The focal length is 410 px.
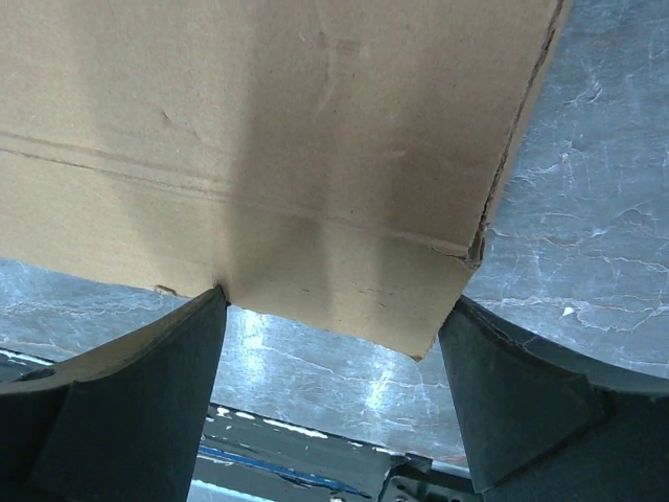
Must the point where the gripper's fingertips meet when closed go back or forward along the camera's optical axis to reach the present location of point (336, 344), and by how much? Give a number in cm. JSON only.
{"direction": "forward", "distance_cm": 9.3}

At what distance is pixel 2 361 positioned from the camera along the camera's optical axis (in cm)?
32.1

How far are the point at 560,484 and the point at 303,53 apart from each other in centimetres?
10.1

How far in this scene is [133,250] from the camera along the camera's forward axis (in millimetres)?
138

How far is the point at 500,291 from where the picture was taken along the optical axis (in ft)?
0.659

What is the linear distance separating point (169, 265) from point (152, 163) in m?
0.038

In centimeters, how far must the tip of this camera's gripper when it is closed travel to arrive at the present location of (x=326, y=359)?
11.2

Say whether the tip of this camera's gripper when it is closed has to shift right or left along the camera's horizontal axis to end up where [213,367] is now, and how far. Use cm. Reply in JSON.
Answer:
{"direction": "left", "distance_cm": 3.8}

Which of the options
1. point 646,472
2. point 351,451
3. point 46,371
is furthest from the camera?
point 351,451

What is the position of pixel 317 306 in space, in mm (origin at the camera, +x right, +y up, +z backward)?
(-6, -18, -137)

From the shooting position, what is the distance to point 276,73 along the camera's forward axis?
9.4 centimetres

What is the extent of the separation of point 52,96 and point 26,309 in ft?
0.766

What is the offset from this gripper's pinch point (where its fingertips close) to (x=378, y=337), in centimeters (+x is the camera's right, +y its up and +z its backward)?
(1.7, -1.2, 0.9)

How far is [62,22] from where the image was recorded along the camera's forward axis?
100mm

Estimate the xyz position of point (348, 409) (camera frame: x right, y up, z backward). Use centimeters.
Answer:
(1.0, -10.6, -27.4)

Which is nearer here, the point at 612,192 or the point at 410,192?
the point at 410,192

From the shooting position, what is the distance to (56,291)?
0.863 ft

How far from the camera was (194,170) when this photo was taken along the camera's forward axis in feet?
0.374

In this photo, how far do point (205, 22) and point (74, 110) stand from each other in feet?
0.156

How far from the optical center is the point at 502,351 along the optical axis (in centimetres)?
9.2

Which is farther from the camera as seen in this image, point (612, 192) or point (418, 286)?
point (612, 192)

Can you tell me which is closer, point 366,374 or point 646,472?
point 646,472

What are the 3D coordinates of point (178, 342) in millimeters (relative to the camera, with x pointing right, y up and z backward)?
(-39, -23, -103)

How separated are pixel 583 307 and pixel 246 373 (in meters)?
0.203

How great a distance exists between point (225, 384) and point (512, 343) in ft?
0.770

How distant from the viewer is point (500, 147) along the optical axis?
92 mm

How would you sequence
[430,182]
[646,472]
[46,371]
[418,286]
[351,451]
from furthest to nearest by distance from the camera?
[351,451], [418,286], [430,182], [46,371], [646,472]
